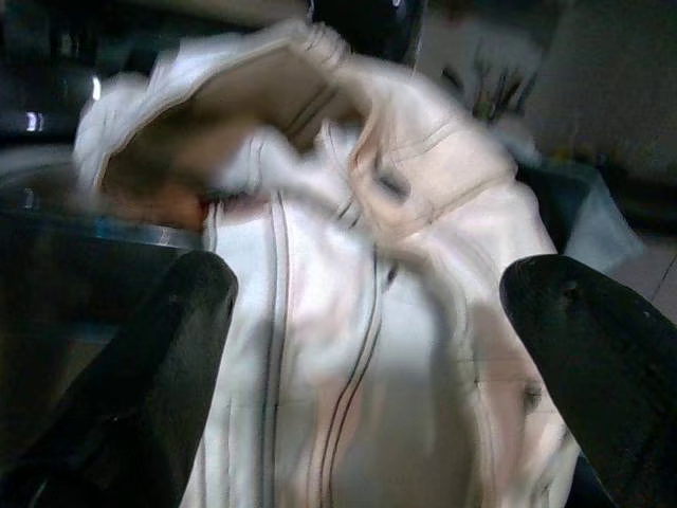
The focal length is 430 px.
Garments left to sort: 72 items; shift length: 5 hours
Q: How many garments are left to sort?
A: There are 72 items left to sort.
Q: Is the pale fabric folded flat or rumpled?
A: The pale fabric is rumpled.
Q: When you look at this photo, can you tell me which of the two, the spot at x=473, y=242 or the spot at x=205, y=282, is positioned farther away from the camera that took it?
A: Comparing how far the spot at x=473, y=242 and the spot at x=205, y=282 are from the camera, the farther is the spot at x=473, y=242.
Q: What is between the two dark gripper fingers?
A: a pale garment with dark seams
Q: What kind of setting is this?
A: a cluttered indoor room
